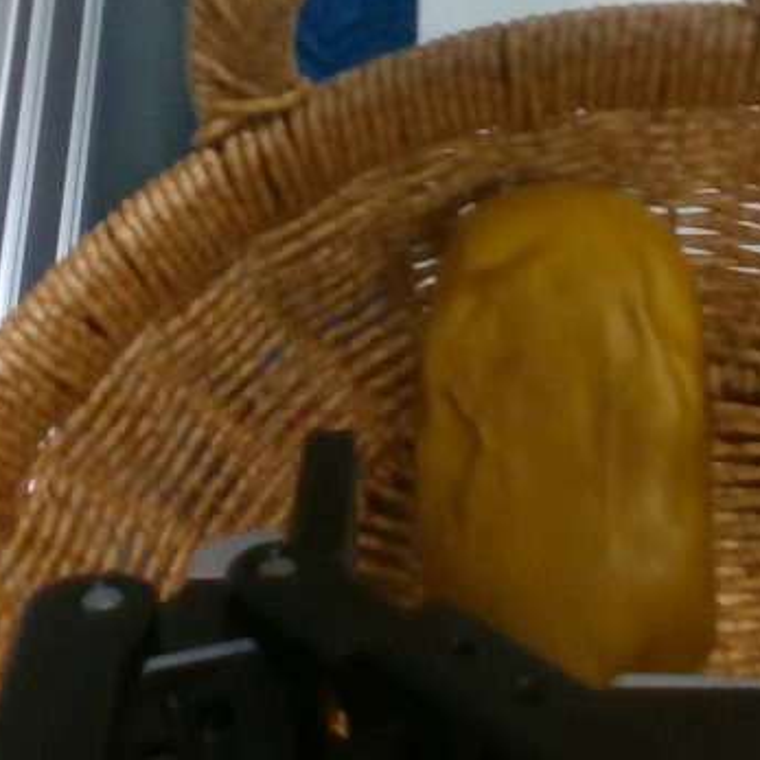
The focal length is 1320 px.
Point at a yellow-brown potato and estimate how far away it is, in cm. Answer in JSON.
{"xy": [566, 430], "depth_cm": 20.8}
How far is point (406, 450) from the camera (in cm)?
26.7
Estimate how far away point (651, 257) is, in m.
0.216
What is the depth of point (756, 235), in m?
0.242
